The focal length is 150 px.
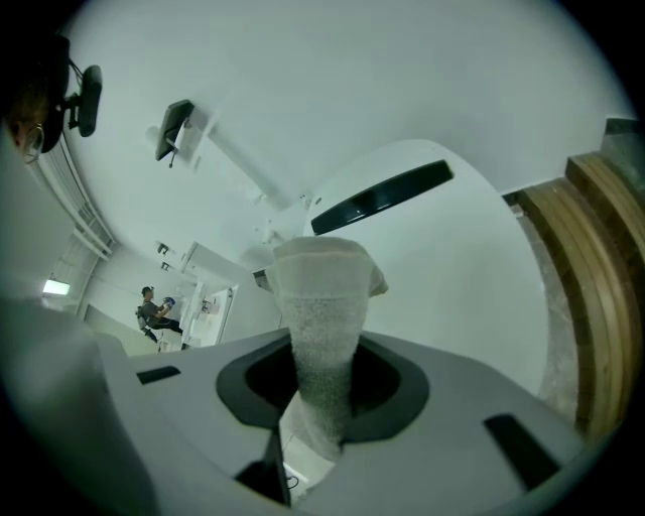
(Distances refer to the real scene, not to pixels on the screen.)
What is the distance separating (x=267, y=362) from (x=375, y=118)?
559 mm

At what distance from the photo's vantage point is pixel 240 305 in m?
0.80

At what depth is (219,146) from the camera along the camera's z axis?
1.362ft

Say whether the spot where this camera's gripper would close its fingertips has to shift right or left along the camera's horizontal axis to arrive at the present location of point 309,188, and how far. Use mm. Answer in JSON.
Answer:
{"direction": "left", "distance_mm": 50}

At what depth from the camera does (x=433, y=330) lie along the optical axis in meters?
0.15

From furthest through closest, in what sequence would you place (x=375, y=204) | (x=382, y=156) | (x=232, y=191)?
(x=232, y=191)
(x=382, y=156)
(x=375, y=204)

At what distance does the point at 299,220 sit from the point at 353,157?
1.326 ft

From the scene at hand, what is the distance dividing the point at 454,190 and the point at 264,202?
717mm

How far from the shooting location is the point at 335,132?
0.40 meters

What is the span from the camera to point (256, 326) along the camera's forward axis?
0.86 m

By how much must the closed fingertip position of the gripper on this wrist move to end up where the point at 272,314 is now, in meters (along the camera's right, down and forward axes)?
(-0.344, 0.348, 0.873)

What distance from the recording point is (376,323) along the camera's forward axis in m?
0.19

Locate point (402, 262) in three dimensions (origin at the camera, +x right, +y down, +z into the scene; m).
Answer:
(0.112, 0.008, 0.202)

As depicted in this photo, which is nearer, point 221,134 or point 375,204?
point 375,204

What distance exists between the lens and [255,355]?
0.201 ft

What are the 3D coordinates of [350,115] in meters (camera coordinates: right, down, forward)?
(0.077, -0.410, 0.345)

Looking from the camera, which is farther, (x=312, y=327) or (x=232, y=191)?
(x=232, y=191)

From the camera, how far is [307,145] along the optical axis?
0.44 meters

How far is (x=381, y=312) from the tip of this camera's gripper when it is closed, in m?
0.13

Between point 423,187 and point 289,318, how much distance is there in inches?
10.64

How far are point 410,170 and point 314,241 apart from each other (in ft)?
0.81

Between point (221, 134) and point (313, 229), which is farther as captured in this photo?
point (221, 134)

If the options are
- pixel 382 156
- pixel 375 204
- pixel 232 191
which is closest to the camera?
pixel 375 204

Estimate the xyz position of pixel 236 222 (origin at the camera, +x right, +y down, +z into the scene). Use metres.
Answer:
(-0.528, -0.208, 0.836)

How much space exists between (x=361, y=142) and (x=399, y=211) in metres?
0.34

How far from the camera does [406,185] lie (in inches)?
8.89

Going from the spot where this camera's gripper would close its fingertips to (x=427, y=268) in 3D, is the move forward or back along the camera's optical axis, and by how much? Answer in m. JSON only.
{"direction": "forward", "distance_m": 0.070}
